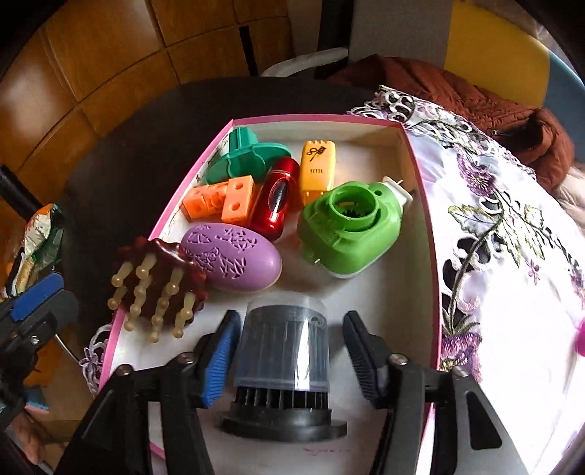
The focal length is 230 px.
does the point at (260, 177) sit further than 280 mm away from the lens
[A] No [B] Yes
[A] No
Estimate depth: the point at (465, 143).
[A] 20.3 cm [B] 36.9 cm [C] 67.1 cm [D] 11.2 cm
[A] 20.3 cm
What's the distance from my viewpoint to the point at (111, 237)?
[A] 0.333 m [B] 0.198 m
[B] 0.198 m
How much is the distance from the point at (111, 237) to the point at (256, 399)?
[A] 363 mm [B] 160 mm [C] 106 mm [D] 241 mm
[D] 241 mm
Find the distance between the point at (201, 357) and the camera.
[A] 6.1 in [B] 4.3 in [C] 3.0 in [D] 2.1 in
[C] 3.0 in
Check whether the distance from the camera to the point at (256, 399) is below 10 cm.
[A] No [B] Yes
[B] Yes
